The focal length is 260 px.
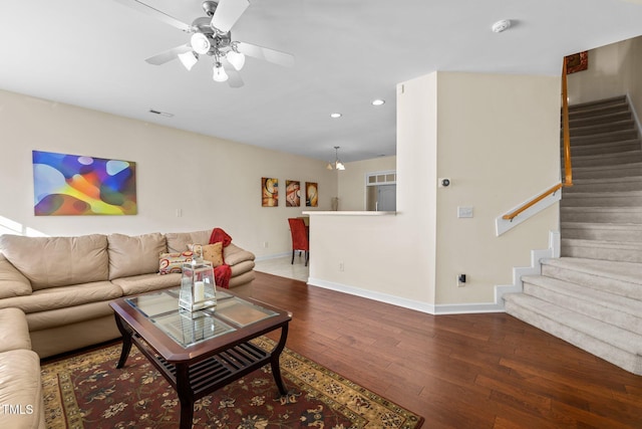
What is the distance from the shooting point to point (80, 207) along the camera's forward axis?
361 centimetres

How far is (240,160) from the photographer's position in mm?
5605

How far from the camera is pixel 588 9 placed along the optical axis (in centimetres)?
192

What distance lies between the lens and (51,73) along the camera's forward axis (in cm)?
274

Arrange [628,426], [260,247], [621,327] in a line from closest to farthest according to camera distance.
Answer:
1. [628,426]
2. [621,327]
3. [260,247]

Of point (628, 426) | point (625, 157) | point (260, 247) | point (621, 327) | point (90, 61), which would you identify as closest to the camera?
point (628, 426)

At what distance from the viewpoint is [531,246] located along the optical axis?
293 centimetres

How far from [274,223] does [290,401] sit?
4.95m

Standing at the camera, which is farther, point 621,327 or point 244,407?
point 621,327

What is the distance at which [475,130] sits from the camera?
9.40 feet

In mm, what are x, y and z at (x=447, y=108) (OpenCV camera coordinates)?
(1359, -1139, 2830)

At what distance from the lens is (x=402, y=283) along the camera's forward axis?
3.12m

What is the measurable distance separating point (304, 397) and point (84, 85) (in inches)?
154

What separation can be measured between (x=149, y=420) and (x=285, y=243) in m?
5.21

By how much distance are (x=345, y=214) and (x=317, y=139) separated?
239 cm

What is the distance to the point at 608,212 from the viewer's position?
10.4ft

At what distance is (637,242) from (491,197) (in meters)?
1.46

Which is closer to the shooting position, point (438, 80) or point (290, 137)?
point (438, 80)

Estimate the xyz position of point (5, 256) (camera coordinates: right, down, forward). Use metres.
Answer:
(-2.72, 0.36, 2.28)

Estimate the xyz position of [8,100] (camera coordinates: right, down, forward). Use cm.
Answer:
(-373, -135, 316)

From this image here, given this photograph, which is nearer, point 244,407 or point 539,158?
point 244,407

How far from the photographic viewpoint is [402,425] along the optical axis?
1389 millimetres

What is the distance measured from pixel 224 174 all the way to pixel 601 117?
6742mm
